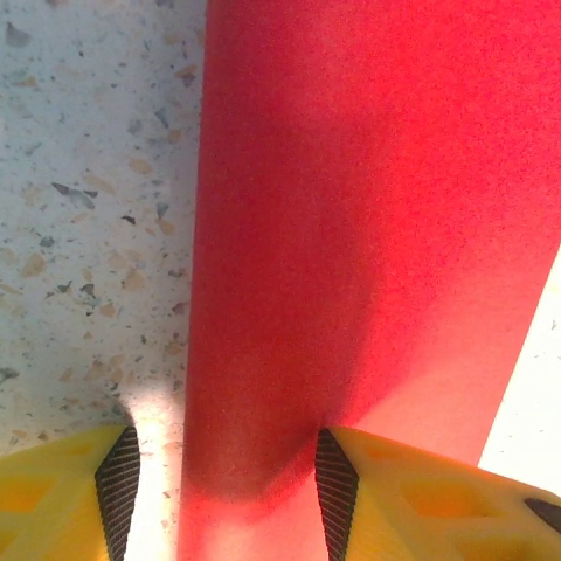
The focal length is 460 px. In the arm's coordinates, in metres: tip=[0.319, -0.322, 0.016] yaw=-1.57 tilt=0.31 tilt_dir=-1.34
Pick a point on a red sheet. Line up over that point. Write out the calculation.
Red sheet: at (396, 149)
Going straight down, the gripper lands at: (225, 442)
Error right in the image ~ 0.032 m
Error up in the image ~ 0.057 m
Image right, in the arm's axes = (cos(yaw), sin(yaw)) = (cos(-1.57), sin(-1.57)) = (0.001, -1.000)
Image up, in the arm's axes = (-sin(yaw), cos(yaw)) = (1.000, 0.001)
Move = error right * image right + error up * image up = 0.032 * (0.001, -1.000) + 0.057 * (1.000, 0.001) = (0.057, -0.032) m
New position = tip + move = (0.319, -0.322) + (0.057, -0.032) = (0.376, -0.354) m
Distance to move = sqrt(0.057**2 + (-0.032)**2) = 0.065 m
Lined up already (within 0.02 m)? 0.065 >= 0.02, so no
